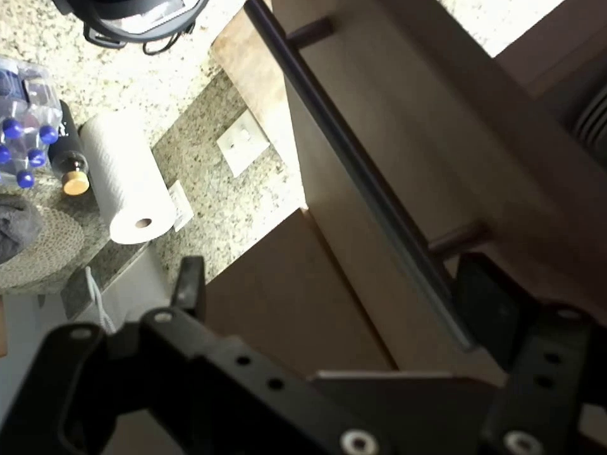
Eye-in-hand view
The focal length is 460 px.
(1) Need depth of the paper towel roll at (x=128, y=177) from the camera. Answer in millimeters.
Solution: 1038 mm
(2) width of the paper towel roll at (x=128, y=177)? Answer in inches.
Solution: 6.3 in
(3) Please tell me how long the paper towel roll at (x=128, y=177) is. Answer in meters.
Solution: 0.330 m
